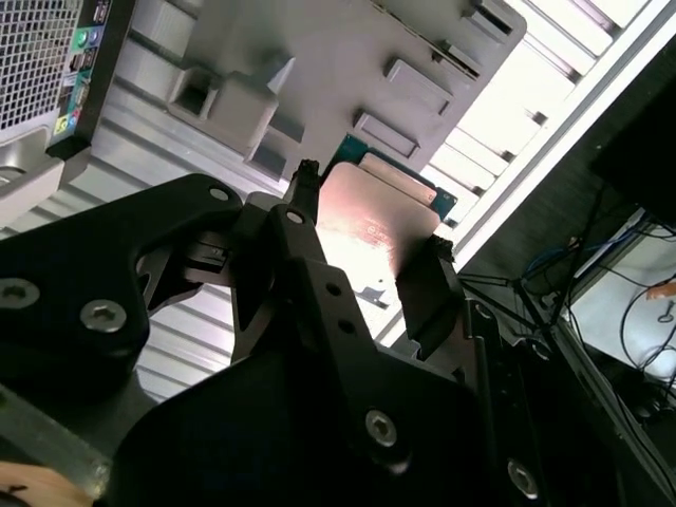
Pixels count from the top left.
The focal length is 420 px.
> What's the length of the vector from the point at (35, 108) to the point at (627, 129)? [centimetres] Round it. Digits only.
139
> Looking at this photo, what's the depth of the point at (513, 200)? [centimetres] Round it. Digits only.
40
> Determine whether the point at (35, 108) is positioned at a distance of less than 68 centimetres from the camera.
Yep.
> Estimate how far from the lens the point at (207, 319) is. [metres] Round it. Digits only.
0.48
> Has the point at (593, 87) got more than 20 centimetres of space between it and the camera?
Yep.
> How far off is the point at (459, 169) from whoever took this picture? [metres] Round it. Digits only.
0.38
